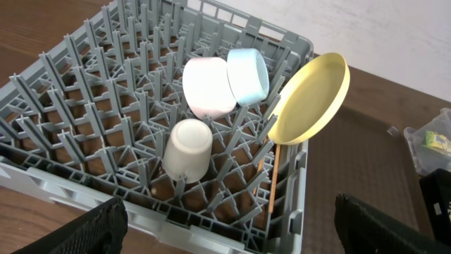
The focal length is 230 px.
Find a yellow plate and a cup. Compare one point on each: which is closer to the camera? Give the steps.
Yellow plate: pixel (313, 92), depth: about 41.8 cm
Cup: pixel (188, 147), depth: about 29.8 cm
Compare the depths: 29.8 < 41.8
Closer to the camera: cup
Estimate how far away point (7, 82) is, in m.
0.371
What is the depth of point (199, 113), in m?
0.387
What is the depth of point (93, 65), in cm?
44.4
